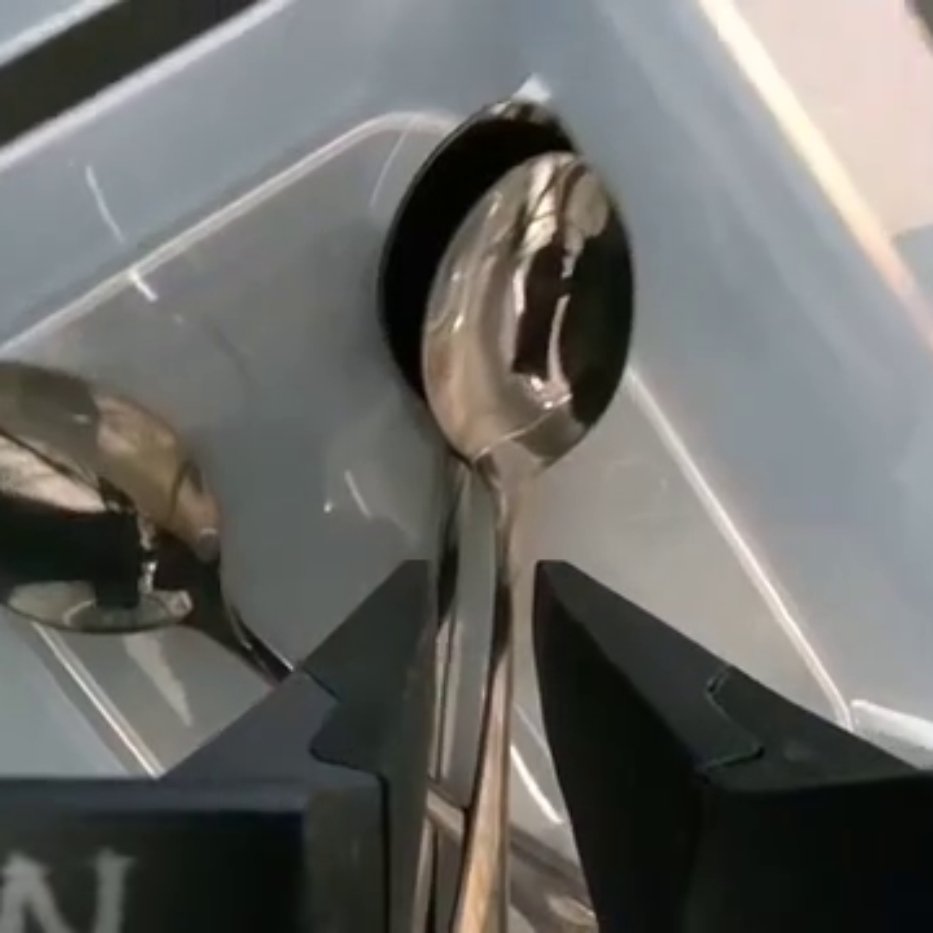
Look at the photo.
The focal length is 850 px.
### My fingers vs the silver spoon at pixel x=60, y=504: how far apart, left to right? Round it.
My estimate is 3 in left.

